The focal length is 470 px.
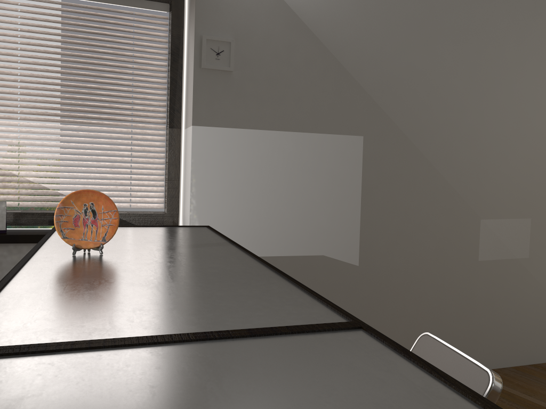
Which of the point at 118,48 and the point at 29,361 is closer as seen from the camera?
the point at 29,361

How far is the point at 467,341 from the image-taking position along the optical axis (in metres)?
3.42

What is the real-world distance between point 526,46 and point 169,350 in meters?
3.60

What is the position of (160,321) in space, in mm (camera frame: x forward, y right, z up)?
(821, -196, -203)

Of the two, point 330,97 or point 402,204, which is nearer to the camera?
point 330,97

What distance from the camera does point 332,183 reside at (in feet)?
9.79

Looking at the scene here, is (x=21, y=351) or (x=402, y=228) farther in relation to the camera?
(x=402, y=228)

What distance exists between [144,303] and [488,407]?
627 millimetres

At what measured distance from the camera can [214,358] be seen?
67cm

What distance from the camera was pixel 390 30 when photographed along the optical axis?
3029 millimetres

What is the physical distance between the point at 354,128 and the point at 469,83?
3.09ft

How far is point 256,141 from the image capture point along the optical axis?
2.80 metres

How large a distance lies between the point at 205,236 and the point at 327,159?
1.29m

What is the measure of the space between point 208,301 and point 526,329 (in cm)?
343

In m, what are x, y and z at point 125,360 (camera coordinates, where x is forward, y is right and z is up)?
(0.65, -0.20, -0.21)

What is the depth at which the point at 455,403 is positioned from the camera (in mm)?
562

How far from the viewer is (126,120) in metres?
2.84

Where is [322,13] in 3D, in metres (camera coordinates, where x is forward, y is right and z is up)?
(2.88, 0.30, 1.17)

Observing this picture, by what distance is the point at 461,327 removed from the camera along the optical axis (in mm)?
3395

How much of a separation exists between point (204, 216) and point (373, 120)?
1.25m

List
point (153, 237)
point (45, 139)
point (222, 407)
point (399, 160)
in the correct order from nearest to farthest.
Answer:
point (222, 407), point (153, 237), point (45, 139), point (399, 160)

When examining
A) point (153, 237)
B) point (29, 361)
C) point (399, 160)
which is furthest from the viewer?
point (399, 160)

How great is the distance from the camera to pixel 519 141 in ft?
11.3
